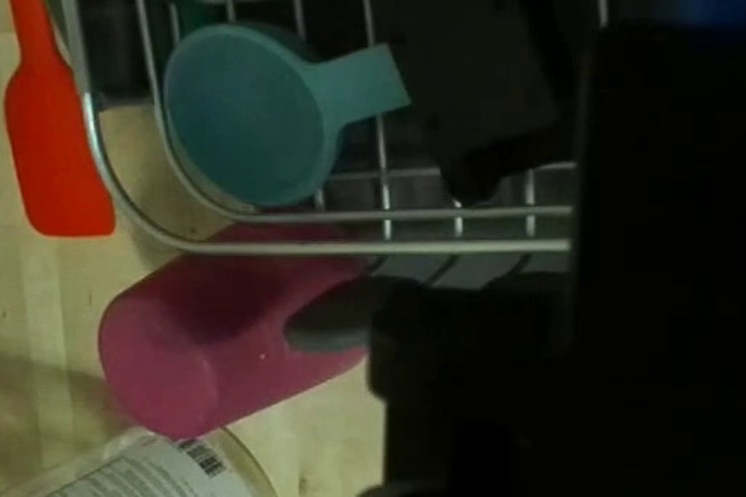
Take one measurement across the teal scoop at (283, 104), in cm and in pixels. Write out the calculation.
Physical size ≈ 6.8 cm
Edges: (267, 208), (294, 36)
Size in the image = √((294 - 267)² + (208 - 36)²) = 174 px
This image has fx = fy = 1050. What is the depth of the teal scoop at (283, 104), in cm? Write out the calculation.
Depth = focal length × physical size / size in the image = 1050 × 6.8 / 174 = 41.0 cm
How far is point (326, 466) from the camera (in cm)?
52.2
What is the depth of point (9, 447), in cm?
59.5
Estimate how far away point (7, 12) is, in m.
0.527
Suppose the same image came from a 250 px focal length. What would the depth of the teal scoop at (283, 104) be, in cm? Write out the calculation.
Depth = focal length × physical size / size in the image = 250 × 6.8 / 174 = 9.8 cm
